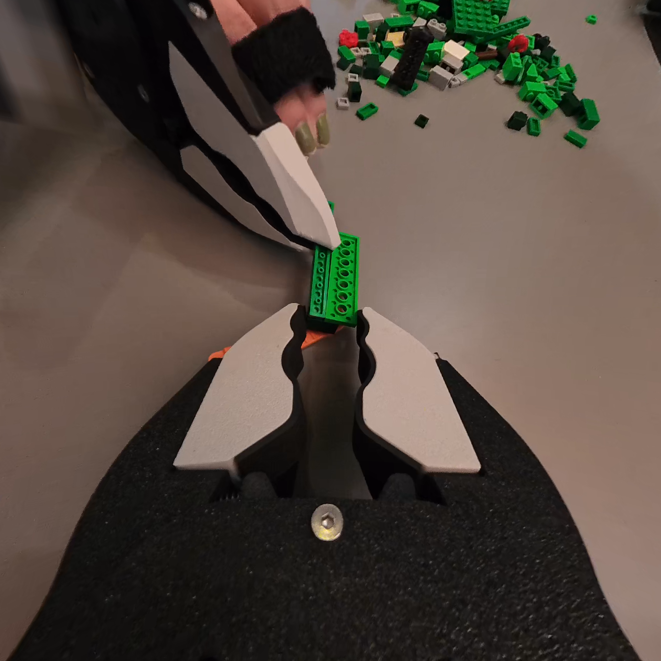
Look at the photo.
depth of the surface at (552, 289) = 18 cm
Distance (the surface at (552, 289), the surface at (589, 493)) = 12 cm
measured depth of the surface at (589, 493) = 14 cm
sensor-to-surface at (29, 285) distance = 14 cm
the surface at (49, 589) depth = 11 cm
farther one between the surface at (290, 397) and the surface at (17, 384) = the surface at (17, 384)
